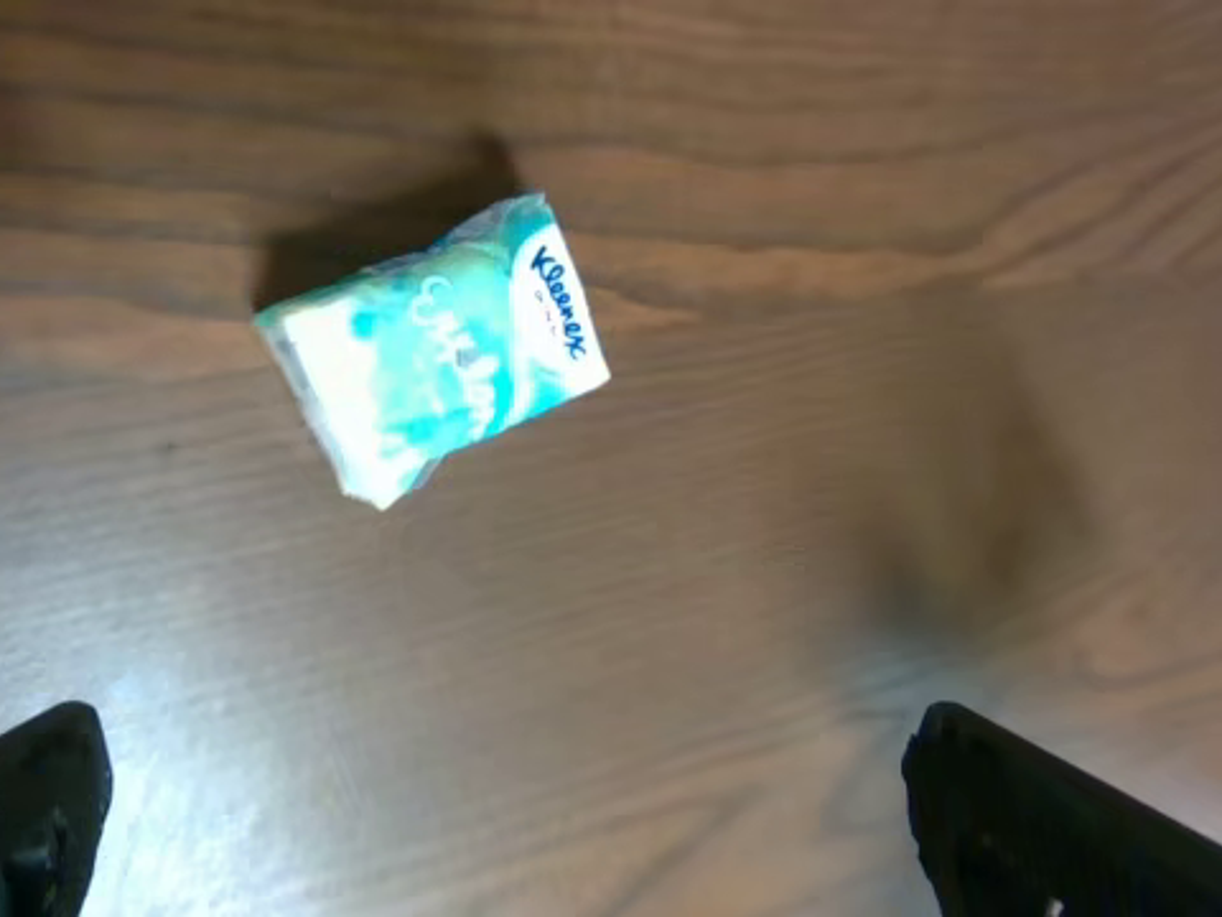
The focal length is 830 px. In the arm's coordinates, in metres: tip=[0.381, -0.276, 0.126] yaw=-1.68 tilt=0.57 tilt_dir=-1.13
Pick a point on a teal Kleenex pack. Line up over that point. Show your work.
Teal Kleenex pack: at (439, 347)
Where the gripper would land: (246, 516)
Error right in the image ≈ 0.036 m
Error up in the image ≈ 0.042 m
Image right, in the arm's axes = (cos(yaw), sin(yaw)) = (cos(-1.68), sin(-1.68)) = (-0.109, -0.994)
Image up, in the arm's axes = (-sin(yaw), cos(yaw)) = (0.994, -0.109)
Move = error right × image right + error up × image up = 0.036 × (-0.109, -0.994) + 0.042 × (0.994, -0.109) = (0.038, -0.040) m
Goal = tip + move = (0.381, -0.276) + (0.038, -0.040) = (0.419, -0.316) m
Distance to move = √(0.038² + (-0.040)²) = 0.055 m
Lined up to begin with (within 0.02 m)? 0.055 ≥ 0.02, so no
